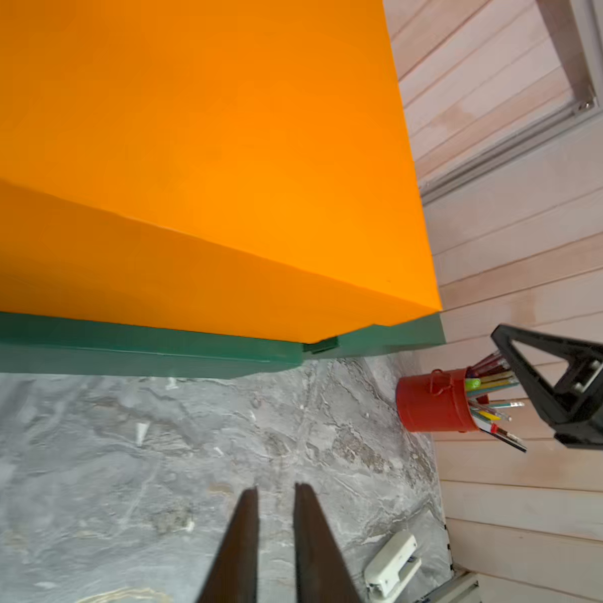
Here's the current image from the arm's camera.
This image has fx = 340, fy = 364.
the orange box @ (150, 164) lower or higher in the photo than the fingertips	higher
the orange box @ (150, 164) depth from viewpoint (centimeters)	10.3
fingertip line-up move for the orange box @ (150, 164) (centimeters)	left by 3.9 and up by 7.8
